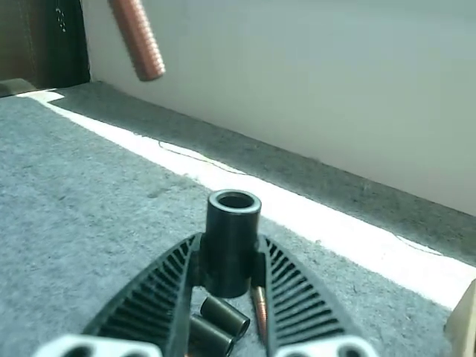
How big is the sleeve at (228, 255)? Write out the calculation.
Actual size ≈ 3.9 cm
Edges: (225, 298), (235, 190)
Size in the image = √((235 - 225)² + (298 - 190)²) = 108 px
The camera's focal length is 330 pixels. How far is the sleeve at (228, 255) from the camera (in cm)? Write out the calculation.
Depth = focal length × actual size / size in the image = 330 × 3.9 / 108 = 11.9 cm
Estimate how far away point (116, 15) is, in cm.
9.3
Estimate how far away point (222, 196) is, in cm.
12.3
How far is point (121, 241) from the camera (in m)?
0.314
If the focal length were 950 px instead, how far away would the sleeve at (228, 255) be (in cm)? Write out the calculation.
Depth = focal length × actual size / size in the image = 950 × 3.9 / 108 = 34.3 cm
